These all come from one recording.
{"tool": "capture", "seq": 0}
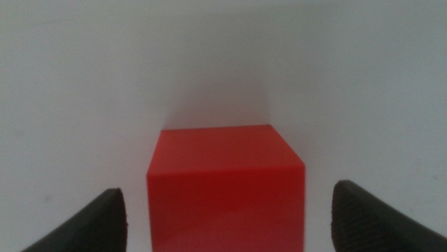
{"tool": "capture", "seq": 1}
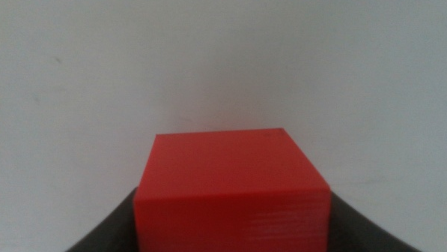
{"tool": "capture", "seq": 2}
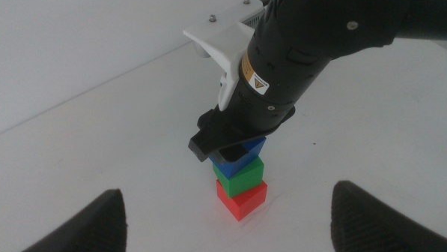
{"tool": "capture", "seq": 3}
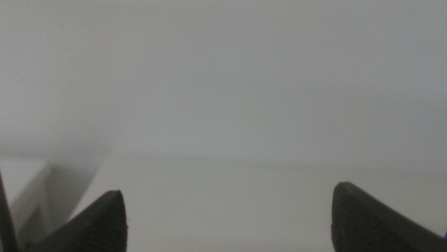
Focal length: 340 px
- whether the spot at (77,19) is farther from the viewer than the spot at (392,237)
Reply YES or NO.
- YES.
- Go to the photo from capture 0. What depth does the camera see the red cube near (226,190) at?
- 4.1 in.
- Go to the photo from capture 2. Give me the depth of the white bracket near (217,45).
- 11.1 in.
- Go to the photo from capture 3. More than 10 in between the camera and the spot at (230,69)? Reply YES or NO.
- YES.
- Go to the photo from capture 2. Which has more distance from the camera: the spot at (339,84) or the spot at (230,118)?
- The spot at (339,84).
